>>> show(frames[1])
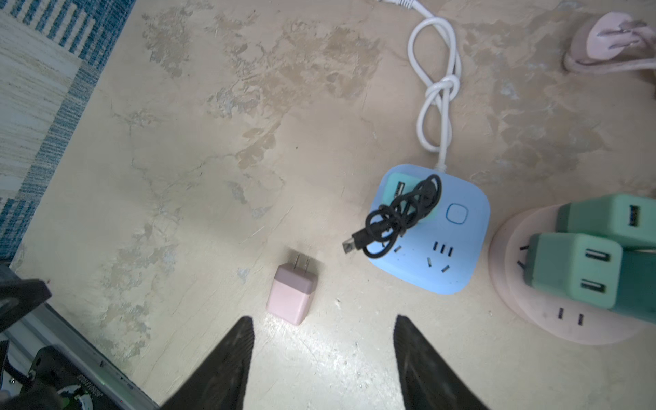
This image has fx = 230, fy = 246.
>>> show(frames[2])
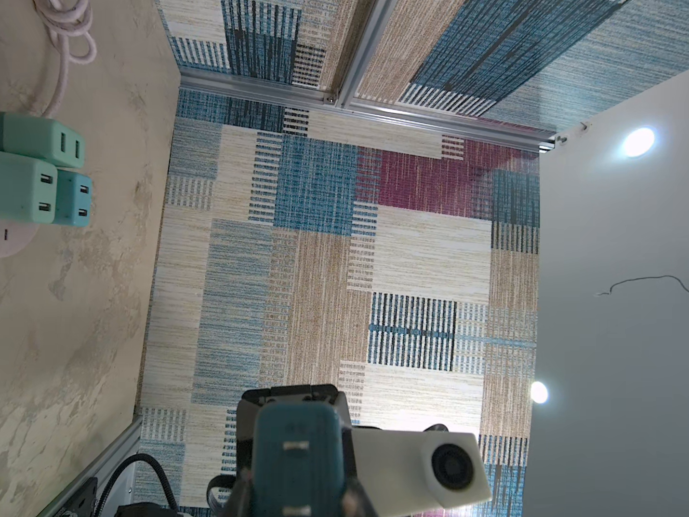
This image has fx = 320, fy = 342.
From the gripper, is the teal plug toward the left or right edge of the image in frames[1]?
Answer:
Right.
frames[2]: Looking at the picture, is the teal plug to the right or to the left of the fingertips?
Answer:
Left.
